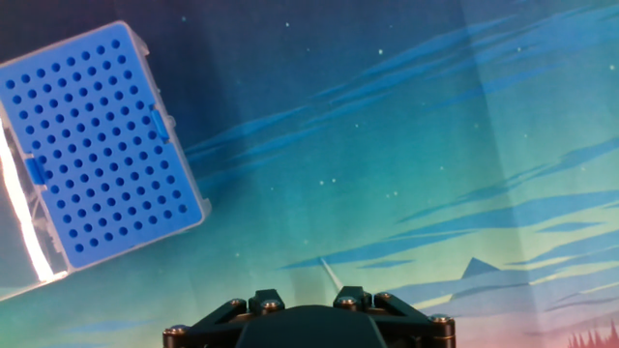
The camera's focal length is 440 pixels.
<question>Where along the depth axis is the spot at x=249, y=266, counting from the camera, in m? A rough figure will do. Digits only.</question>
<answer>0.29</answer>
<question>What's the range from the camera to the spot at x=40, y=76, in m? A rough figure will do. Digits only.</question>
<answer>0.25</answer>
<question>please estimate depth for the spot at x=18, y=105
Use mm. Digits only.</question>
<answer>246</answer>
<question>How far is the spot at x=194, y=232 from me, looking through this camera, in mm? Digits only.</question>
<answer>290</answer>
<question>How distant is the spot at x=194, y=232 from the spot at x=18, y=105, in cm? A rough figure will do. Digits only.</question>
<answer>12</answer>
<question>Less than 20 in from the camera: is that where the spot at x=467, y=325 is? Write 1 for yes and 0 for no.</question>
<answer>1</answer>
